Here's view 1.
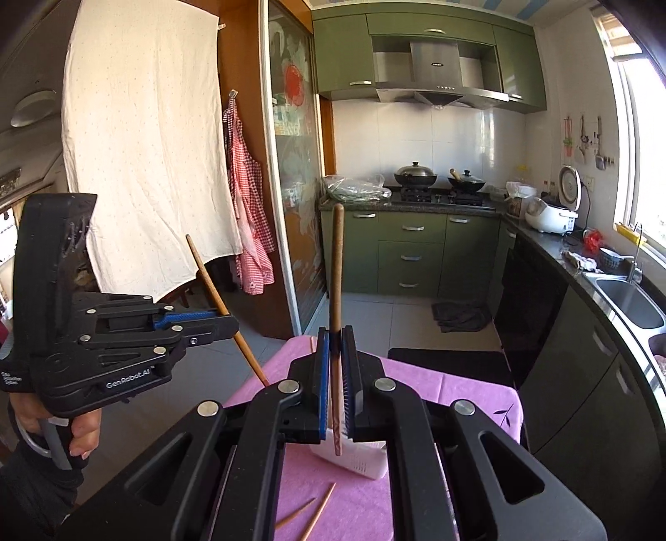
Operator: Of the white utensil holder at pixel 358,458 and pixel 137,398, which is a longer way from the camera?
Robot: Pixel 137,398.
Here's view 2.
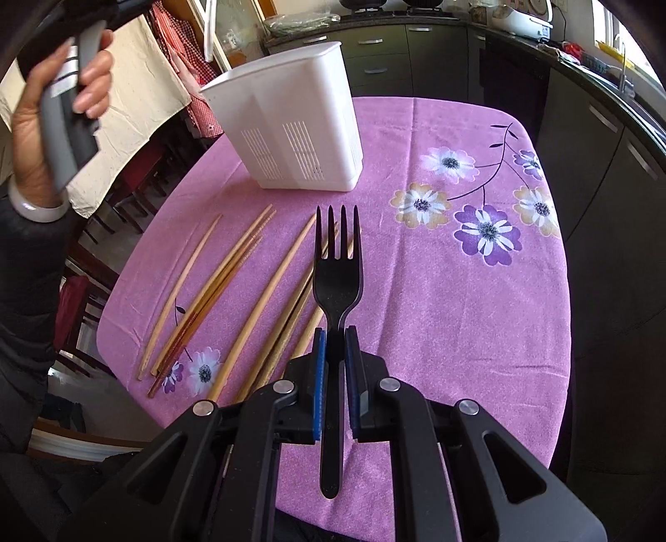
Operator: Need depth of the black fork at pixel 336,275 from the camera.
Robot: 134 mm.
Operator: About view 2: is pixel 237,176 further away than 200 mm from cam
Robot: Yes.
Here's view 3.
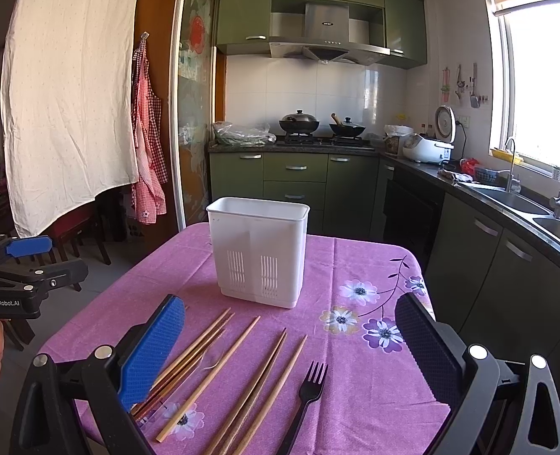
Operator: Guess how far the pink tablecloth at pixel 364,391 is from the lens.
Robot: 256 mm.
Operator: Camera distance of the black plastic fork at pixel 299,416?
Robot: 228 mm.
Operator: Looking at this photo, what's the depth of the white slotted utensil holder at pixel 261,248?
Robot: 362 mm.
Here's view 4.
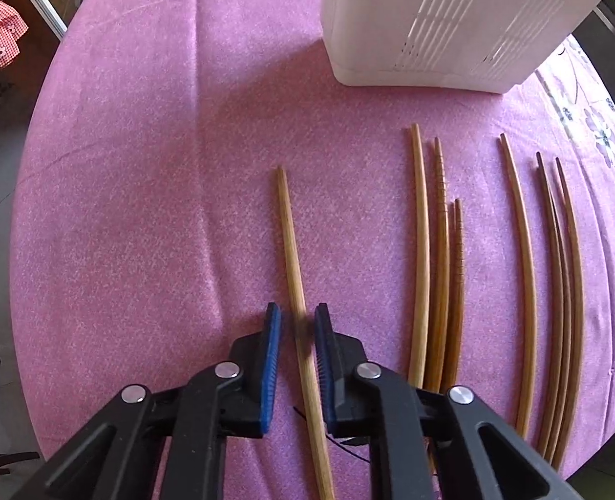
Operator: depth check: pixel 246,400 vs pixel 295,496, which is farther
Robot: Pixel 295,496.
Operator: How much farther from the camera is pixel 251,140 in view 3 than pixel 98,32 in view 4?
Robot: 1713 mm.
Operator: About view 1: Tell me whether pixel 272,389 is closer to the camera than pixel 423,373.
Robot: Yes.
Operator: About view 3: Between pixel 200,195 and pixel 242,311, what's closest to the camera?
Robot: Pixel 242,311.
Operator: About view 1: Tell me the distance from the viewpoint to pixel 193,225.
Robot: 1089 mm.
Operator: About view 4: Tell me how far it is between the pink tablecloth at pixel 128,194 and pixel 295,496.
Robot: 179 mm.
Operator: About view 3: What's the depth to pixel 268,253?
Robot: 364 mm.
